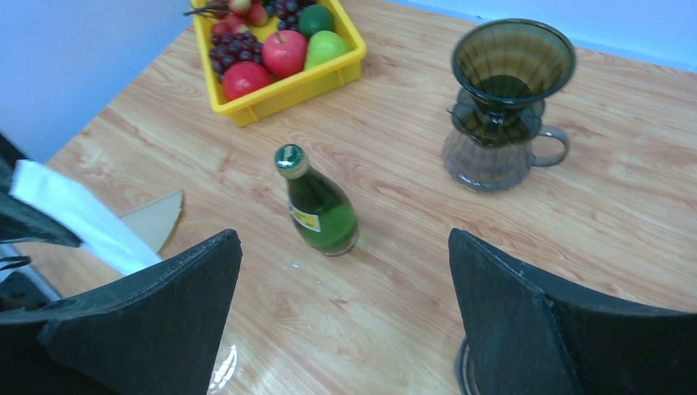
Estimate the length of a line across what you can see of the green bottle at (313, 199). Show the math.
True span ~ 5.4 cm
Edge pixels: (290, 211), (339, 187)
Apparent span = sqrt((339 - 290)**2 + (211 - 187)**2) = 55 px
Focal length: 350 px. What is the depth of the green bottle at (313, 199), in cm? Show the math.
Depth = focal length * true span / apparent span = 350 * 5.4 / 55 = 34.4 cm
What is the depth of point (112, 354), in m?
0.07
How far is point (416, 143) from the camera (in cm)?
49.9
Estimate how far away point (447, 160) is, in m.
0.45
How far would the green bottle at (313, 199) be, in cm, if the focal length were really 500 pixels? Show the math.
Depth = focal length * true span / apparent span = 500 * 5.4 / 55 = 49.1 cm
